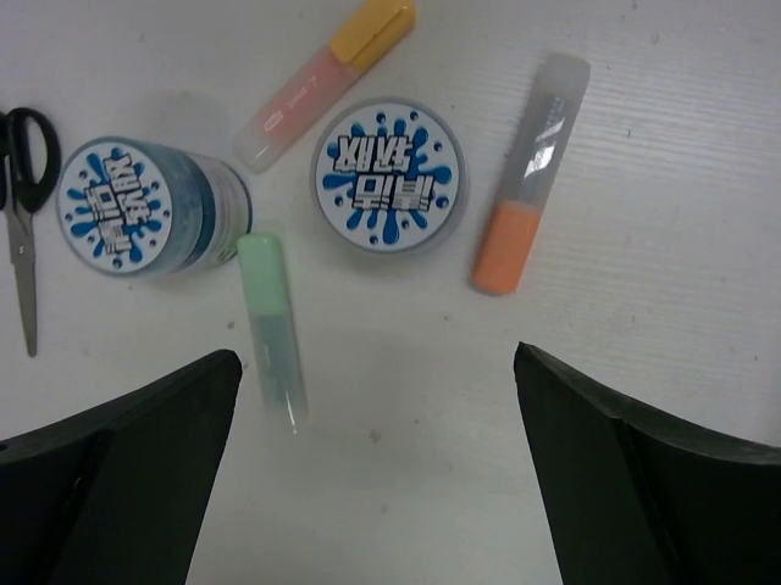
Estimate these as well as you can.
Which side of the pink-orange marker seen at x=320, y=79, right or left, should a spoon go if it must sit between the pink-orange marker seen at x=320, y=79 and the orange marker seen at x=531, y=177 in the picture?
right
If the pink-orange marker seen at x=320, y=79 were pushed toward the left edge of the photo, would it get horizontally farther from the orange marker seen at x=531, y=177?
yes
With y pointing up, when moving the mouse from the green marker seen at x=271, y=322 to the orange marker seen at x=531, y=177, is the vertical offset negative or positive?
positive
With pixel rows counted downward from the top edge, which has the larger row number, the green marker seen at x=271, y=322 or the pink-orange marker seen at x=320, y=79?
the green marker
